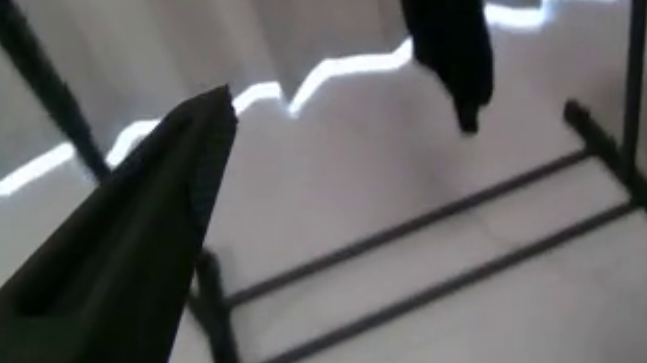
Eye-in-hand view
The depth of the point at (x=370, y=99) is 139 cm.
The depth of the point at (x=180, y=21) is 136 cm.
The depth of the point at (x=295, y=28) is 142 cm.
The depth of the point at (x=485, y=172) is 119 cm.
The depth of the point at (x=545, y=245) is 105 cm.
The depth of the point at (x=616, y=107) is 122 cm.
